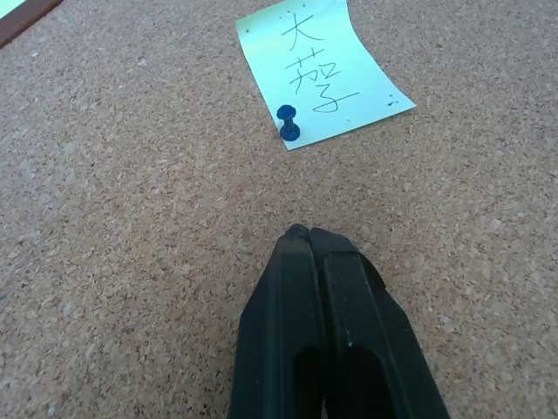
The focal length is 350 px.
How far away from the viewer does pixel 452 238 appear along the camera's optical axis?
0.348 ft

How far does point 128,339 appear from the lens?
9.8 cm

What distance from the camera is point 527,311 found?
0.307 feet

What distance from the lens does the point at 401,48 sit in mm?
153

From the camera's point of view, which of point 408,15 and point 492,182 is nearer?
point 492,182

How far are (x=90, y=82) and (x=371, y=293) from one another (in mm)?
159

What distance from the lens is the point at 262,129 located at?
5.30 inches

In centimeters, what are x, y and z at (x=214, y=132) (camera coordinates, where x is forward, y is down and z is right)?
(13.6, -3.1, -2.6)

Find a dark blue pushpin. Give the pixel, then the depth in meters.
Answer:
(288,122), 0.124 meters

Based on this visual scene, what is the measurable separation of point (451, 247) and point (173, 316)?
0.086 m

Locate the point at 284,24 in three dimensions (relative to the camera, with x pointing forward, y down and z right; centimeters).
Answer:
(16.8, -9.2, 0.3)

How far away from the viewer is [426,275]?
0.331ft

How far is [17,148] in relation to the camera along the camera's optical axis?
0.140 metres

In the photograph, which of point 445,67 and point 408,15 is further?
point 408,15

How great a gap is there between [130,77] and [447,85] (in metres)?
0.140

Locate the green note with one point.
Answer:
(320, 73)

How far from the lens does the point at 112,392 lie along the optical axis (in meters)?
0.092

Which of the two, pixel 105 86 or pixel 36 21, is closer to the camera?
pixel 105 86

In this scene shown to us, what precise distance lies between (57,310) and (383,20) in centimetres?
18.2
